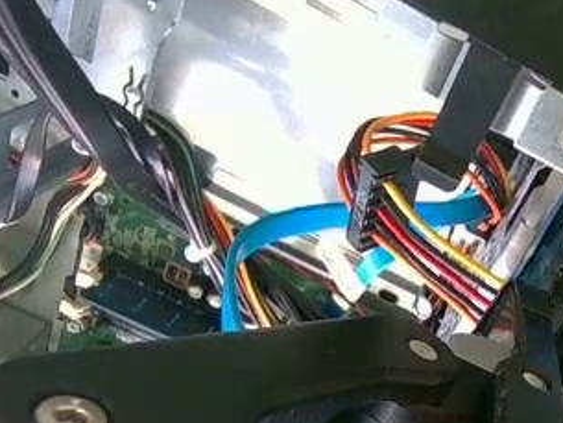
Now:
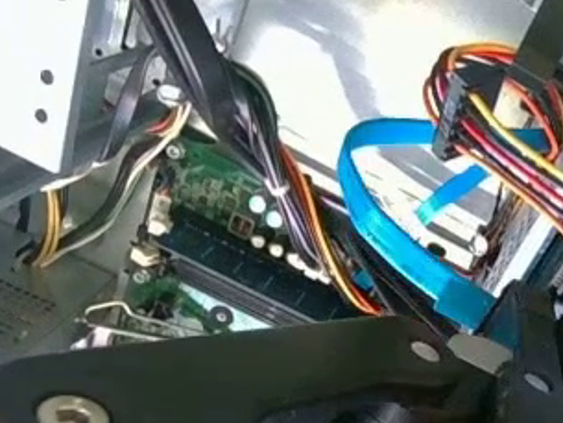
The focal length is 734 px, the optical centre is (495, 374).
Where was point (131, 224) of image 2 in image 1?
[61, 272]
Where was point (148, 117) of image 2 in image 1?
[66, 166]
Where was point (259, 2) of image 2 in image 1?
[183, 42]
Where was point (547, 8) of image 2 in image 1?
[456, 96]
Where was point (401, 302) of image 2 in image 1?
hidden
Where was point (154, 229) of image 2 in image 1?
[82, 282]
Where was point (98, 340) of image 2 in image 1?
hidden
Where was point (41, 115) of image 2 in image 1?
out of view
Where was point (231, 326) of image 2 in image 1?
hidden
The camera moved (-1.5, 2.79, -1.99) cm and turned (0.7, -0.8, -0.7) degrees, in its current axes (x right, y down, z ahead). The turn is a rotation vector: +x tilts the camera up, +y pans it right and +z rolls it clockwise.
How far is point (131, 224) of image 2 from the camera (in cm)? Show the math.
In image 1: (61, 272)
Lens distortion: too large to triangulate
Depth ≈ 36.1 cm
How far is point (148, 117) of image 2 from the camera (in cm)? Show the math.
In image 1: (66, 166)
Lens distortion: too large to triangulate
Depth ≈ 29.1 cm
